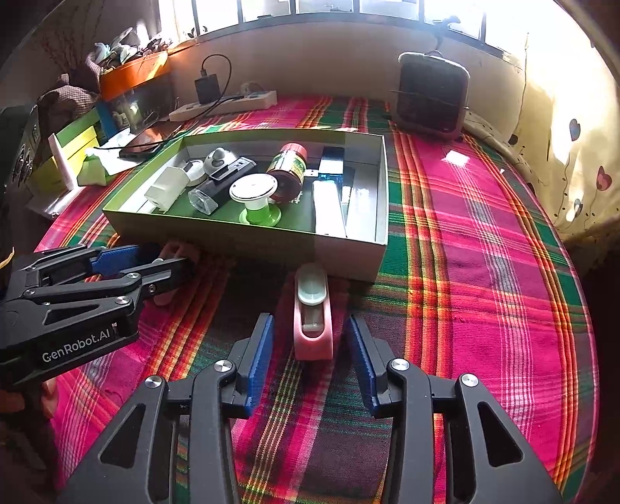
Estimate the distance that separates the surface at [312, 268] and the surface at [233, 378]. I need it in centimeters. 7.3 centimeters.
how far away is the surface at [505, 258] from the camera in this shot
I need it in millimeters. 151 millimeters.
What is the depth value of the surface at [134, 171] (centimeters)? 28.4 centimeters.
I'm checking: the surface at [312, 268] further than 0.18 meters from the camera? Nope.
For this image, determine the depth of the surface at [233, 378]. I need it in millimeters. 73 millimeters.
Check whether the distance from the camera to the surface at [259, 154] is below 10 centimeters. Nope.
